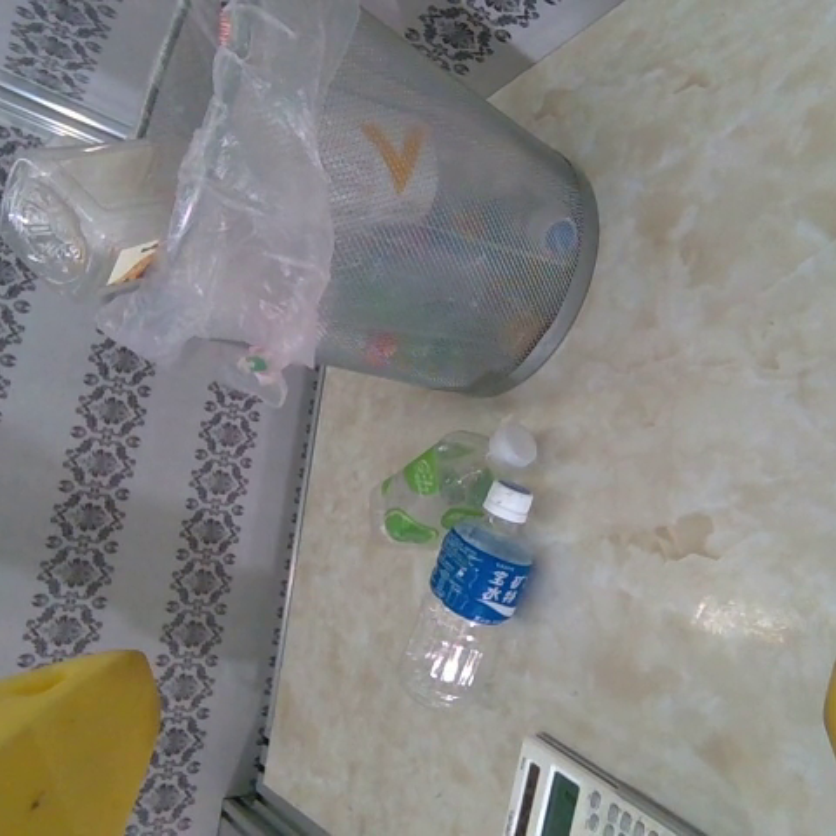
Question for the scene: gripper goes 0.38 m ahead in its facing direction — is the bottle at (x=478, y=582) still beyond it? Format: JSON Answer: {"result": false}
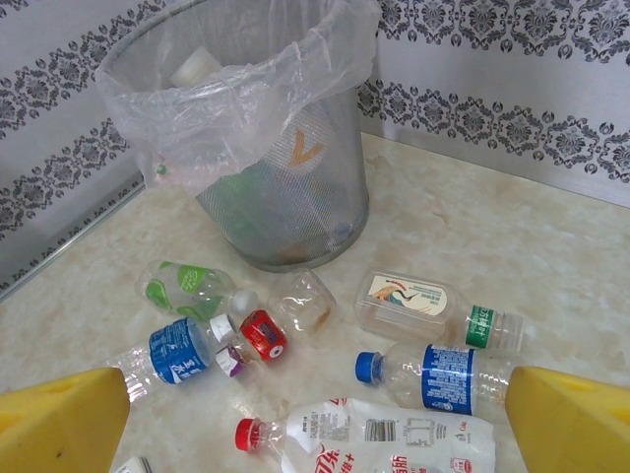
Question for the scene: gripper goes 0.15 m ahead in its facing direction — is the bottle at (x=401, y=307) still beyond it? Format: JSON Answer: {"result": true}
